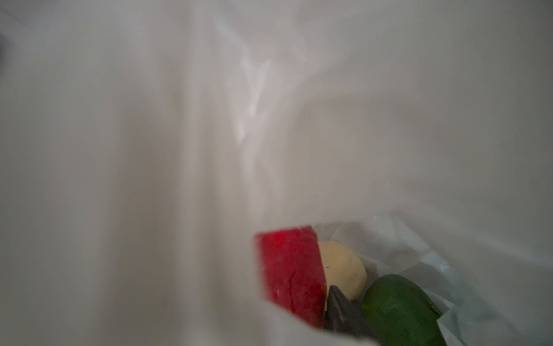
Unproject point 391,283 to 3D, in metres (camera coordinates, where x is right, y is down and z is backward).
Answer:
(0.117, 0.088, -0.182)

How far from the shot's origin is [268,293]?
0.210ft

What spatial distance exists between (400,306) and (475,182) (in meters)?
0.15

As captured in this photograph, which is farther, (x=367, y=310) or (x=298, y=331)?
(x=367, y=310)

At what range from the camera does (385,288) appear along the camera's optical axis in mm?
180

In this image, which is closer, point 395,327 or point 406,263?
point 395,327

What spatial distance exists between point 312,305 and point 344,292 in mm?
143

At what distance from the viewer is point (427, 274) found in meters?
0.19

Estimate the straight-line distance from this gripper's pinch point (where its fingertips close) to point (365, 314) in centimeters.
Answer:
13.6

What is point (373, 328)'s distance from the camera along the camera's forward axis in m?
0.16

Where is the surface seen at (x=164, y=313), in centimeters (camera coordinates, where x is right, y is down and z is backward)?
(-9.8, 11.5, -18.5)

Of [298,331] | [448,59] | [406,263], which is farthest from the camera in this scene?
[448,59]

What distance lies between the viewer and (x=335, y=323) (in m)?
0.08

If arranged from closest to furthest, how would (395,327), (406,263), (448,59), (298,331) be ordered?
(298,331) < (395,327) < (406,263) < (448,59)

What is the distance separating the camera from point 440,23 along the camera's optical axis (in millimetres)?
277

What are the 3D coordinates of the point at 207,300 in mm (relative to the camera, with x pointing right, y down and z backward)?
(-58, 105, -186)

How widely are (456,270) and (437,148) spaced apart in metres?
0.12

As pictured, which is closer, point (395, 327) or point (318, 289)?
point (318, 289)

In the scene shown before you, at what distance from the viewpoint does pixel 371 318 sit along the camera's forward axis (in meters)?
0.17

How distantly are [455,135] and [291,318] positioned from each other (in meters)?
0.28

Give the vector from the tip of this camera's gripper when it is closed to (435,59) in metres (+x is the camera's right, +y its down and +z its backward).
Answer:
(0.231, -0.210, -0.171)

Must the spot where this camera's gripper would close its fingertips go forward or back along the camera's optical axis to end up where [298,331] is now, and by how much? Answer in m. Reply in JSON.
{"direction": "back", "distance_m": 0.020}

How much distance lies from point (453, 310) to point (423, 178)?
12.5cm

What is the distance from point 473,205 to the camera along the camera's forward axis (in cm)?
19.6

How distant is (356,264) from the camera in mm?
202

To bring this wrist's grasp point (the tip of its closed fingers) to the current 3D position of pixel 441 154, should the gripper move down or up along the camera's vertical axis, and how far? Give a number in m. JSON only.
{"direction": "up", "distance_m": 0.082}

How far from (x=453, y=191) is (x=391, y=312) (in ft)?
0.46
